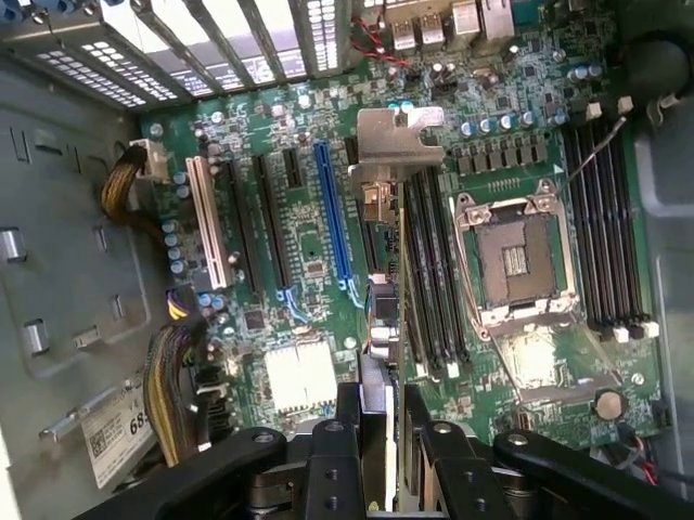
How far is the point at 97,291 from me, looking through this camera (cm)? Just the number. 21.8
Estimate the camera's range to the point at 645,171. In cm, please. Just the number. 28.0
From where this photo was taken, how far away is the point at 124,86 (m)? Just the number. 0.233
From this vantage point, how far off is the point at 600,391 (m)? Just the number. 0.294
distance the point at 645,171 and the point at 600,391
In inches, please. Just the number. 6.0
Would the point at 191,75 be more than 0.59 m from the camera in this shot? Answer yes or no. no
